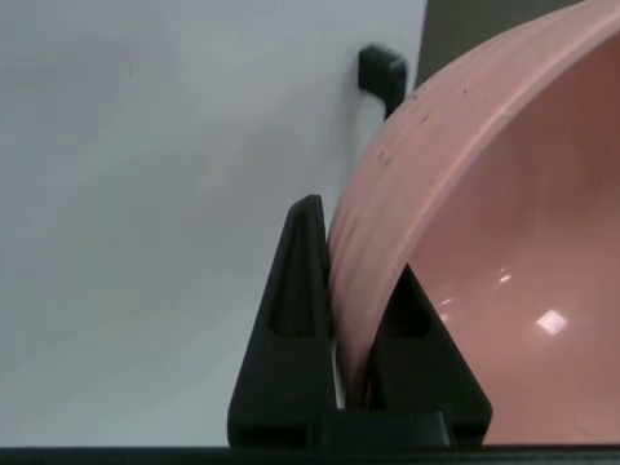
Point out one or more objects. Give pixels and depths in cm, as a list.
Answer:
- pink bowl (537, 221): 15.0 cm

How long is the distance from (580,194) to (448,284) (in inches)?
2.11

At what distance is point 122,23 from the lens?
0.143 metres

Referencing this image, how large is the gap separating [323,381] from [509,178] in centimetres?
10.5

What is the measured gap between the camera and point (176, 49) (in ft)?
0.523

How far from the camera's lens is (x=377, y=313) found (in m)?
0.074

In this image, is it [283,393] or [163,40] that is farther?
[163,40]

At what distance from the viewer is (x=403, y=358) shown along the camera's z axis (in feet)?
0.240

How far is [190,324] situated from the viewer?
0.247 metres

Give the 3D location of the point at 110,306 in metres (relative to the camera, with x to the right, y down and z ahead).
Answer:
(-0.098, 0.036, 0.204)

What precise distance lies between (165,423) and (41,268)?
0.161 m

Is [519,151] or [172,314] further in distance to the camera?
[172,314]

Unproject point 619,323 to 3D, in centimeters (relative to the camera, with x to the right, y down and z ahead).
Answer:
(10.9, 3.2, 14.9)

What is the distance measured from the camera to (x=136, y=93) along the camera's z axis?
0.159 meters

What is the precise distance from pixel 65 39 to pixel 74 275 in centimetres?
9.8

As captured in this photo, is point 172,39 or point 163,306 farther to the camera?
point 163,306

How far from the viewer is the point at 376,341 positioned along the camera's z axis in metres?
0.076

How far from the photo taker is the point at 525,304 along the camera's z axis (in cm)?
15.6
